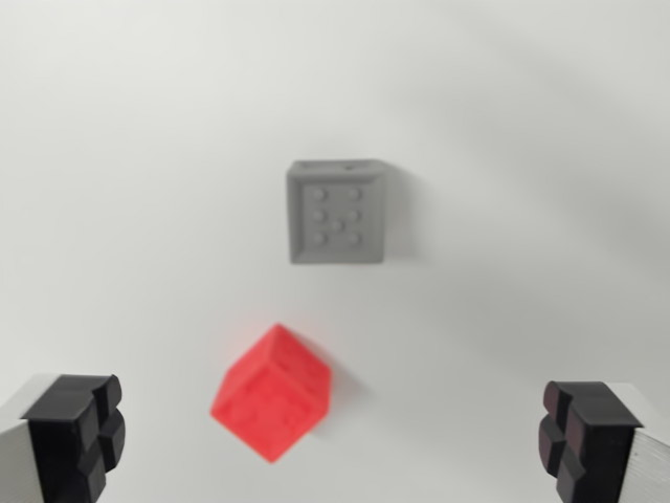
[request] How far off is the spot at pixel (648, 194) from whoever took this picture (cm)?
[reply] ~34.7 cm
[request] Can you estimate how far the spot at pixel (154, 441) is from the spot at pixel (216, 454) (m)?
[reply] ~0.047 m
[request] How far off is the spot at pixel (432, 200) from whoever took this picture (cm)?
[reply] ~34.8 cm
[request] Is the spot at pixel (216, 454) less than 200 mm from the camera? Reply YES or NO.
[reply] NO
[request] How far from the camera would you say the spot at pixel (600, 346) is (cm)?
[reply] ~37.6 cm
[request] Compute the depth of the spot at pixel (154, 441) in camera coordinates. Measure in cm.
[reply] ~39.9 cm
